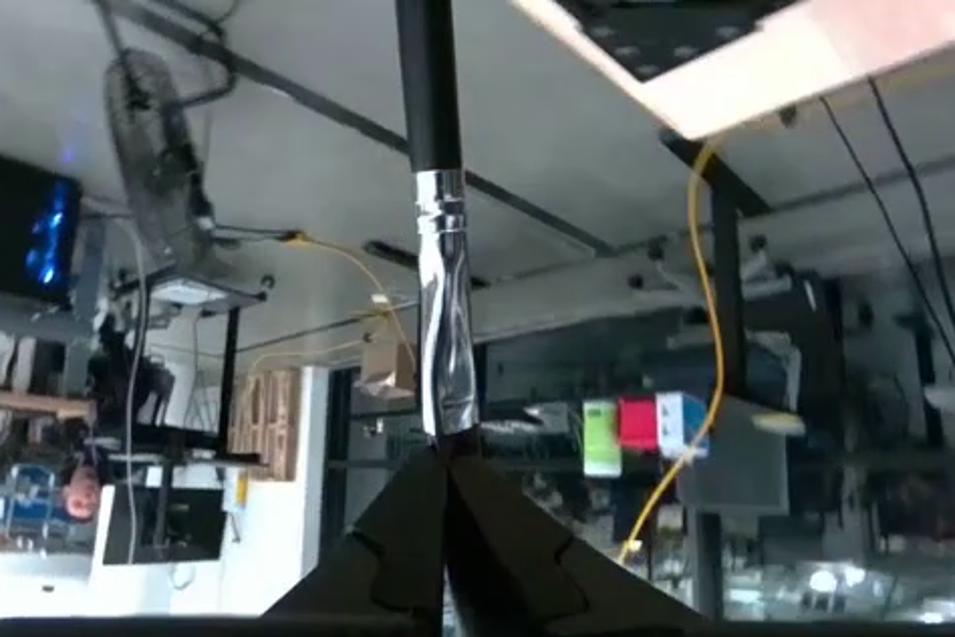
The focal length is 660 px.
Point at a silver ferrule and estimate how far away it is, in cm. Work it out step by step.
Pixel: (448, 375)
Endpoints: (435, 173), (451, 434)
Span in pixels = sqrt((451 - 435)^2 + (434 - 173)^2) = 261 px
Real span ≈ 4.0 cm
Distance = focal length * real span / span in pixels = 660 * 4.0 / 261 = 10.1 cm
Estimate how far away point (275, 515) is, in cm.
464.0
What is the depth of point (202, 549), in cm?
301.8
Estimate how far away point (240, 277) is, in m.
3.123
